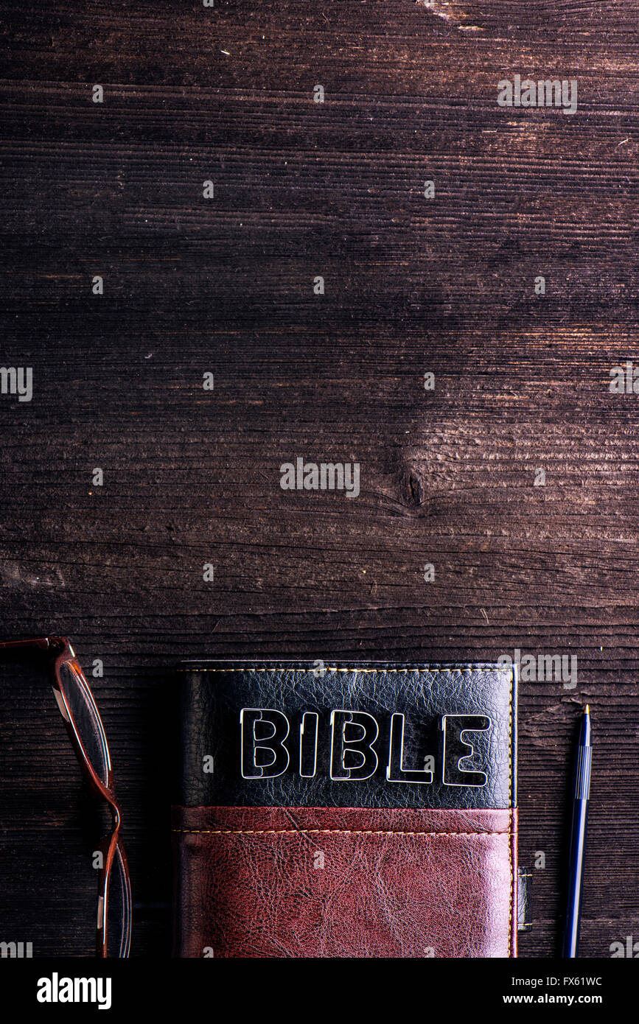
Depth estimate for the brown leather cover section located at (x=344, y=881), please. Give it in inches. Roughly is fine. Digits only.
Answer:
16
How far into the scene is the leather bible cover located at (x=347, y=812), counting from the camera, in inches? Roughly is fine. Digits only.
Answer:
16
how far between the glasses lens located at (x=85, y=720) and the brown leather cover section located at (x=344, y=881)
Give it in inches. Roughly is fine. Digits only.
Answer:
5
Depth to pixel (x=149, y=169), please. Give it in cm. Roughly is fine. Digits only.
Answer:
43
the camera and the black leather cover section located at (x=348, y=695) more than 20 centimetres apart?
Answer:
Yep
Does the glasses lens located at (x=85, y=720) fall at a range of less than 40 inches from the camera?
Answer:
Yep
